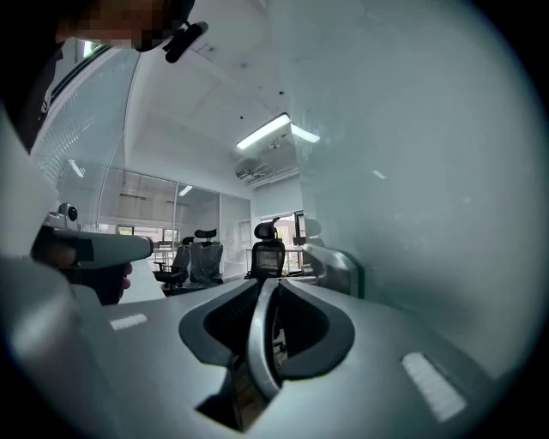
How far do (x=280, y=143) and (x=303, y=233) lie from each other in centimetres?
277.0

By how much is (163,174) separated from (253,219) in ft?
9.940

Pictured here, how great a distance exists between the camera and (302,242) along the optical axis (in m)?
3.435

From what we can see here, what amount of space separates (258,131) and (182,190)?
2.262 metres

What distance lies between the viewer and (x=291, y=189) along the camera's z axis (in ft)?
12.783

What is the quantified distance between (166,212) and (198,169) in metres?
1.413

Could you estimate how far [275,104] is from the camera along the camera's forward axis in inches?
86.57

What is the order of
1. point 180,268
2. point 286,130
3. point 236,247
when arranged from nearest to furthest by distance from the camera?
point 180,268, point 286,130, point 236,247

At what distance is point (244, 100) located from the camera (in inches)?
82.49

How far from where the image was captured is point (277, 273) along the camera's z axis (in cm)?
77.9

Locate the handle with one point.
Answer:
[336, 268]

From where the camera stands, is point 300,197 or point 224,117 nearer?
point 224,117

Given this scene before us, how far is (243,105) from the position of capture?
2198 millimetres

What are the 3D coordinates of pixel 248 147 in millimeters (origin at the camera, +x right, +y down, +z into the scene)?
(-703, -2101, 3577)

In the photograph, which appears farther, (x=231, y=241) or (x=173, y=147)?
(x=231, y=241)

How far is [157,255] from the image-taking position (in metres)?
2.208

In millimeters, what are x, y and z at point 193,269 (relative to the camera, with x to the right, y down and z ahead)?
(-1103, 726, 1600)

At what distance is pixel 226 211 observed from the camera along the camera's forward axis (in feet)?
12.376

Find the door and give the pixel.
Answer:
(429, 172)
